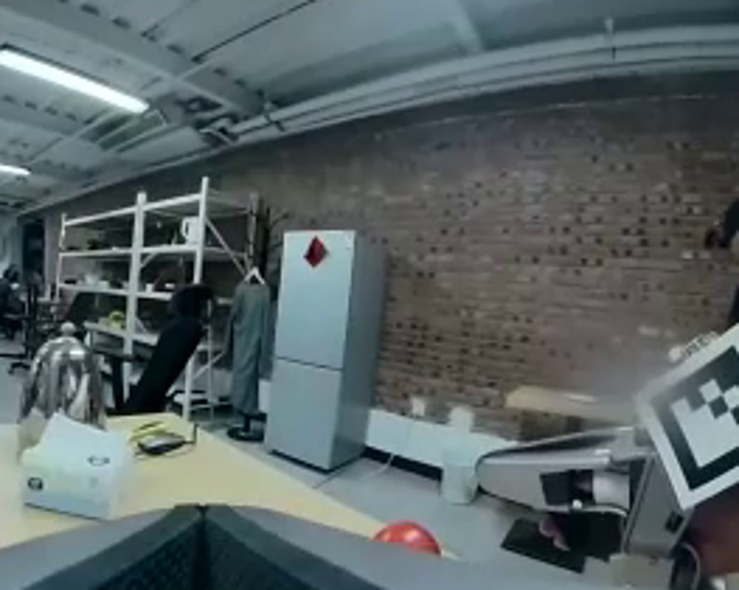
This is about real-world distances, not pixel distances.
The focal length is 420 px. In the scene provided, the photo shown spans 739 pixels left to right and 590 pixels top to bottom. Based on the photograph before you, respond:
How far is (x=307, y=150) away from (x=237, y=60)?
91.4 centimetres

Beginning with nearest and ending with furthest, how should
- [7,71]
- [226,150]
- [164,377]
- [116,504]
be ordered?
[116,504] → [164,377] → [7,71] → [226,150]

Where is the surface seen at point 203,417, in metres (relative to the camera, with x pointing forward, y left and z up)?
(3.187, 1.291, -1.014)

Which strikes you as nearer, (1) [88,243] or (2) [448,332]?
(2) [448,332]

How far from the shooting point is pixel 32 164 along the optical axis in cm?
378.9

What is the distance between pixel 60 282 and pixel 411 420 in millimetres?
3846

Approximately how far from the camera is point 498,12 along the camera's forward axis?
96.86 inches

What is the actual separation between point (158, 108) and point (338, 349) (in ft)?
8.54

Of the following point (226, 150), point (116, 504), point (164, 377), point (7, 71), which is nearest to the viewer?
point (116, 504)

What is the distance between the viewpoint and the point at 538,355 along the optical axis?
105.64 inches

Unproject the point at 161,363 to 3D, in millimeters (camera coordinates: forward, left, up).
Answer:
(1358, 715, -249)

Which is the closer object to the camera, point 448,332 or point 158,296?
point 448,332

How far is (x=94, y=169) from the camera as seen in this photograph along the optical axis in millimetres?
4295

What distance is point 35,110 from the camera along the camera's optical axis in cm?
310.9

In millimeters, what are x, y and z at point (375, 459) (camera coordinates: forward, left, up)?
(2971, -83, -1143)

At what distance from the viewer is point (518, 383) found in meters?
2.71

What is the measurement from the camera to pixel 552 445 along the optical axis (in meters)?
0.32

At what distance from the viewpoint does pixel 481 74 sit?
253.1cm

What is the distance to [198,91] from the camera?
9.481 ft

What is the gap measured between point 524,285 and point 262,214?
2.12m

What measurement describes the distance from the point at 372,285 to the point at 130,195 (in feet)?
10.93

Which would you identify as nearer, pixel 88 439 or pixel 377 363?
pixel 88 439

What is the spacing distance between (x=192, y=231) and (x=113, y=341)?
1.61 metres
